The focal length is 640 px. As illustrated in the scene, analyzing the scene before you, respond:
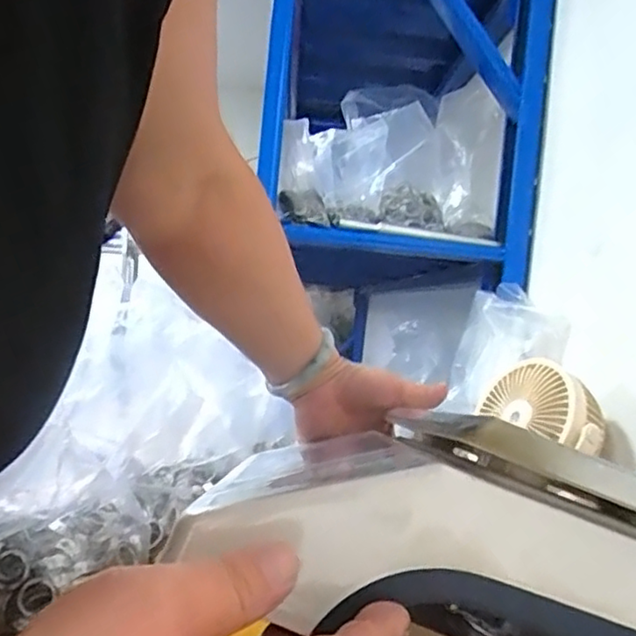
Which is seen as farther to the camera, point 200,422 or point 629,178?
point 629,178

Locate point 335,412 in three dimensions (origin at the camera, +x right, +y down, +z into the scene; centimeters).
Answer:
(1.4, 7.6, 51.8)

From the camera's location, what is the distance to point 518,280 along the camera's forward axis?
0.92m

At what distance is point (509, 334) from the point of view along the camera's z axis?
838mm

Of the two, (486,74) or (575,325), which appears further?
(486,74)

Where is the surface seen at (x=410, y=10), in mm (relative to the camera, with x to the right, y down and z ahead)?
(145, -480, 1005)

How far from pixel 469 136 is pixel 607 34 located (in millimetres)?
341

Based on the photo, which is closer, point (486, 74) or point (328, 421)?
point (328, 421)

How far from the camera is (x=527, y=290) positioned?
933 mm

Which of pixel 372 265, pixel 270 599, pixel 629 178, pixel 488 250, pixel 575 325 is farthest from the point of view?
pixel 372 265

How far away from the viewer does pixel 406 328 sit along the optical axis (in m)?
1.11

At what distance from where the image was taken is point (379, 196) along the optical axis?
105.0cm

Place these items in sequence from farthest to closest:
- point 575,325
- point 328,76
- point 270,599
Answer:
point 328,76 > point 575,325 > point 270,599

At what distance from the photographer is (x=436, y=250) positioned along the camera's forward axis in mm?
1002

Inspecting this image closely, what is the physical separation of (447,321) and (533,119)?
338 millimetres

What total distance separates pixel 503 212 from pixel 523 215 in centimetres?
4.6

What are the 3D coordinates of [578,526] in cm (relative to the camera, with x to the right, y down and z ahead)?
(9.6, 7.7, 23.7)

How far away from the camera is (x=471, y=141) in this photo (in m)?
1.06

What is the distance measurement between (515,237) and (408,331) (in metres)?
0.27

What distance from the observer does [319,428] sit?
516 millimetres

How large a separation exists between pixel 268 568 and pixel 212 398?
1.287 feet

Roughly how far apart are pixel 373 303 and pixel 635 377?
55.6 cm

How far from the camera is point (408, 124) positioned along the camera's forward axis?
1.00m
